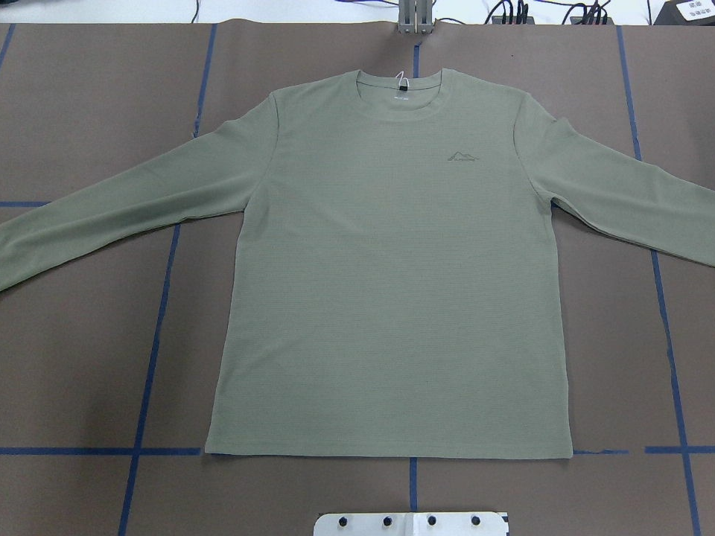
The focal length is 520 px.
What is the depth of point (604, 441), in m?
0.763
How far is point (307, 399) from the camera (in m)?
0.778
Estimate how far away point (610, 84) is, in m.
0.992
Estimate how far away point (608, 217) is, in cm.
89.3
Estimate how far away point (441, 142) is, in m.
0.935
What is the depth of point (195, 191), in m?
0.886
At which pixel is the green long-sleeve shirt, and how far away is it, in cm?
(393, 288), 84.5 cm
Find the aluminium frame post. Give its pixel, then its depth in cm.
(415, 17), 99.1 cm
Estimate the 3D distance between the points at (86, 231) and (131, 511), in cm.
44.8
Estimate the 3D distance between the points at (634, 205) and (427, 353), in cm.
43.8
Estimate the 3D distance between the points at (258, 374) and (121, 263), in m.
0.306
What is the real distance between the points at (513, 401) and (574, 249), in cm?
27.5
